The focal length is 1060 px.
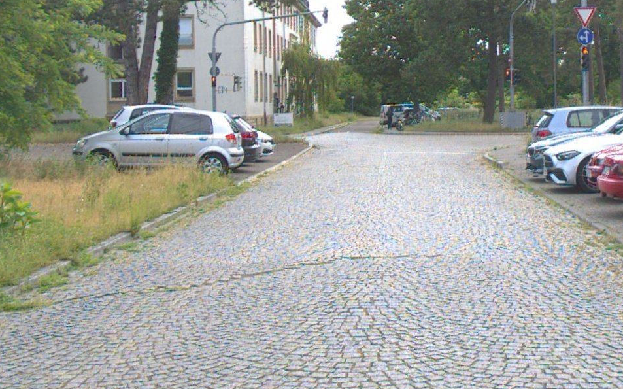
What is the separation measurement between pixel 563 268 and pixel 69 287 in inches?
180

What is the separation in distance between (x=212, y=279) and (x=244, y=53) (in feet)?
209

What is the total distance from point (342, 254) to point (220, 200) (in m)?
8.53

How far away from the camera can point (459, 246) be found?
11625mm

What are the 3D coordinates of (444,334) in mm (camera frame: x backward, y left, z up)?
(-7003, -883, -879)

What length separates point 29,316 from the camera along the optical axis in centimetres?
877

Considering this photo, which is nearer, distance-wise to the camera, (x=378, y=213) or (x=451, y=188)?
(x=378, y=213)

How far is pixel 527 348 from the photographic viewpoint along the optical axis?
6.65 metres

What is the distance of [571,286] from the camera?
29.1 ft

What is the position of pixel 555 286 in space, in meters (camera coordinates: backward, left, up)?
(-8.97, -2.09, -0.75)

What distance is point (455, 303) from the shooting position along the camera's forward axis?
8190 mm

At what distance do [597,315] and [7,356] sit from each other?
4080 millimetres

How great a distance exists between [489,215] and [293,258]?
4.73 metres

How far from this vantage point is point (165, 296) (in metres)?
9.13

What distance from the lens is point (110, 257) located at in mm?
12059

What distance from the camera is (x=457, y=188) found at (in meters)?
19.8

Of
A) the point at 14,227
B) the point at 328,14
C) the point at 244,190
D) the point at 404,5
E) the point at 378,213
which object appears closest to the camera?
the point at 14,227

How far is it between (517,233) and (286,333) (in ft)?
20.0

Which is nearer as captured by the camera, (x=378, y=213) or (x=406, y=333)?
(x=406, y=333)

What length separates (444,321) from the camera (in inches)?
295

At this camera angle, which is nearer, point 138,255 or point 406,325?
point 406,325

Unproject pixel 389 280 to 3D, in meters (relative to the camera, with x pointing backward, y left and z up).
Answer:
(-9.23, -0.69, -0.71)

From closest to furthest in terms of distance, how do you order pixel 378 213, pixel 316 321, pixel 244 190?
1. pixel 316 321
2. pixel 378 213
3. pixel 244 190
